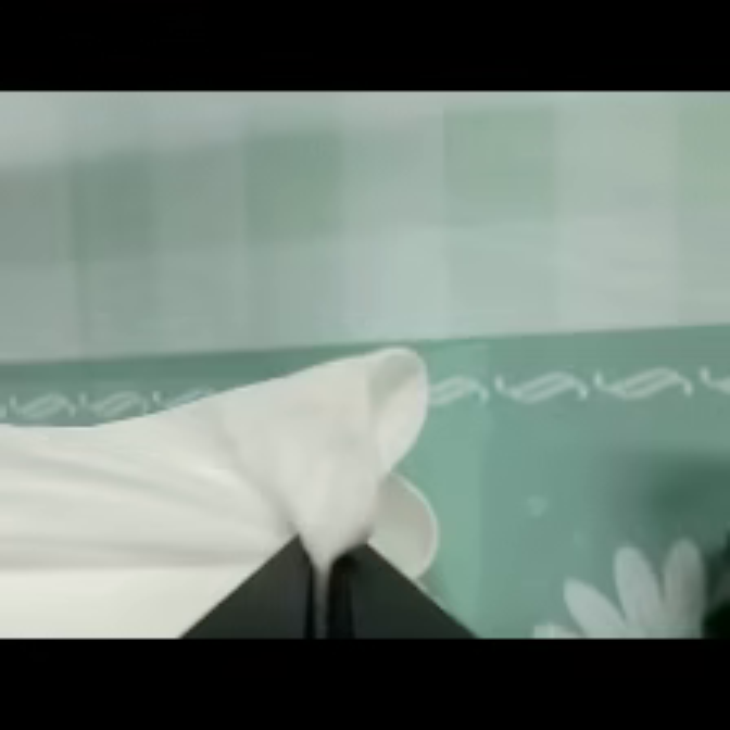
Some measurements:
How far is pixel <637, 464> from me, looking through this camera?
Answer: 0.274 metres
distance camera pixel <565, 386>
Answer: 0.279 metres
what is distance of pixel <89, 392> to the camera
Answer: 0.332 metres
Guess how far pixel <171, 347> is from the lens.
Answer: 0.320 metres
